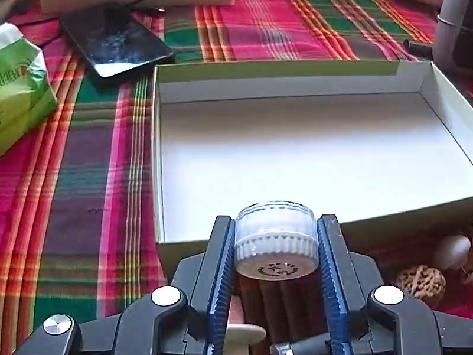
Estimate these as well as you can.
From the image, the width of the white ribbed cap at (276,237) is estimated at 0.025 m.
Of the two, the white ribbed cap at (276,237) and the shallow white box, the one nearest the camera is the white ribbed cap.
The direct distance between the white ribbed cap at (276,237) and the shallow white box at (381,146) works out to 0.184 m.
